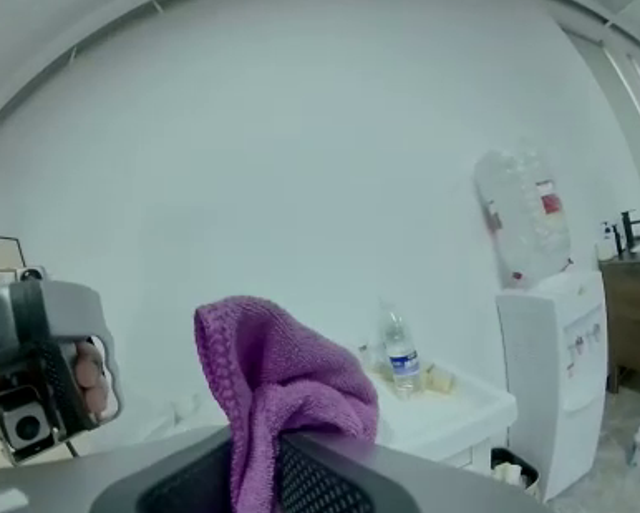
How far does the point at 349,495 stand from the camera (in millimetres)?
54

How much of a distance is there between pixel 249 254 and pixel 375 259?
43.8 cm

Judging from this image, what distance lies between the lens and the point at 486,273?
0.92 m

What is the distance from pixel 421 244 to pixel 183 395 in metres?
1.04

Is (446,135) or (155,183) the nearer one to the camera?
(155,183)

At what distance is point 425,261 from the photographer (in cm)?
90.4

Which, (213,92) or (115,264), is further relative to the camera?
(213,92)

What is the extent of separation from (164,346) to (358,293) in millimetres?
739

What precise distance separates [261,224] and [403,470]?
0.86 meters

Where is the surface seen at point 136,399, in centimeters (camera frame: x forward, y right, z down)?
(67.5, -67.6, 52.1)

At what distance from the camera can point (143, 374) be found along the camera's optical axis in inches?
28.93

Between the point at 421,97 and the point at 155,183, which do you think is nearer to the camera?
the point at 155,183

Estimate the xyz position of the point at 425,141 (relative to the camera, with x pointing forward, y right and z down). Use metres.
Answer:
(0.970, 0.418, -0.452)

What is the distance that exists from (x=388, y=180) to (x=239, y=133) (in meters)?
0.58

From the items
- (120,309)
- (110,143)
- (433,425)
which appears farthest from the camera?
(110,143)

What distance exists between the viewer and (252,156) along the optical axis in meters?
0.91

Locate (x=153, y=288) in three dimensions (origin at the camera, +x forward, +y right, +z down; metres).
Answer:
(0.802, -0.620, 0.101)

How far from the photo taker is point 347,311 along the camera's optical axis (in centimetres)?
85.4

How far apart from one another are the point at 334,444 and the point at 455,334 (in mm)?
973

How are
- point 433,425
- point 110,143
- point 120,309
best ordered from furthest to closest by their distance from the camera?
point 110,143, point 120,309, point 433,425

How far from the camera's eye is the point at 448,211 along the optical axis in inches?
36.88

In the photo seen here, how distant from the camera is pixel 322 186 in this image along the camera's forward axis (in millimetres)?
909

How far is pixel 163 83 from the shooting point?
936mm
